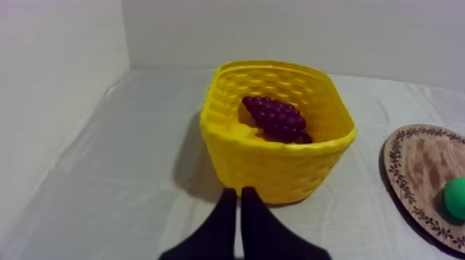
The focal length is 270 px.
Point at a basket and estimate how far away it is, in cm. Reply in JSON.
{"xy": [284, 169], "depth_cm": 27.3}
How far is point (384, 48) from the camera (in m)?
0.61
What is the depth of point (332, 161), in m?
0.28
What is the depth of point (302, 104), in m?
0.45
